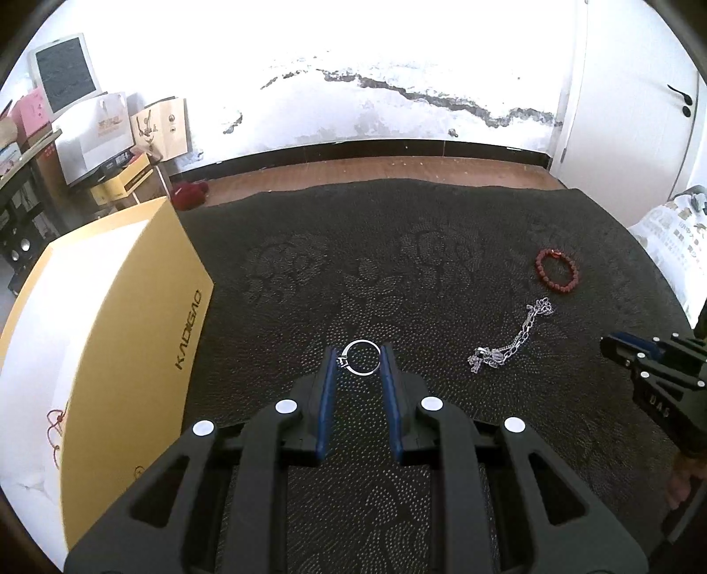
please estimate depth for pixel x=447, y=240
27.5 centimetres
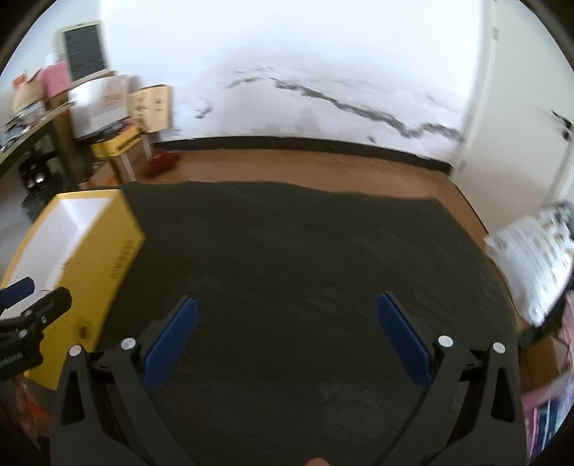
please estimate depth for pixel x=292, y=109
129.9 centimetres
